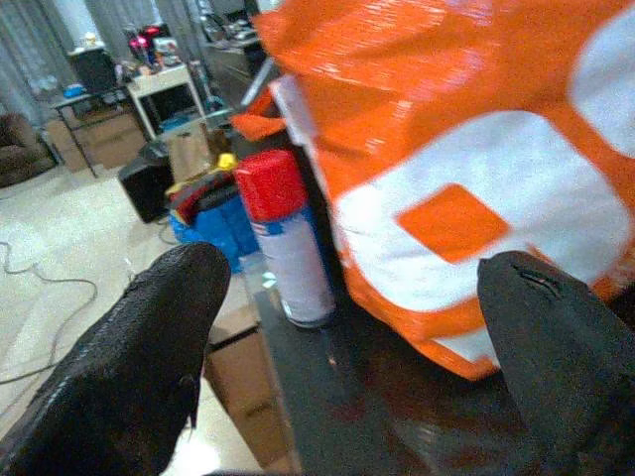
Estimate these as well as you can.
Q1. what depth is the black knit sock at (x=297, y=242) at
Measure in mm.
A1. No black knit sock in view, so I can't say.

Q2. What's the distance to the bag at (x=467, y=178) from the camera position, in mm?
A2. 252 millimetres

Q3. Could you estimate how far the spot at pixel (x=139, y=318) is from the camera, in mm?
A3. 66 millimetres

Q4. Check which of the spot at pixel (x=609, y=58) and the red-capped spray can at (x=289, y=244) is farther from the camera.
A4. the red-capped spray can at (x=289, y=244)

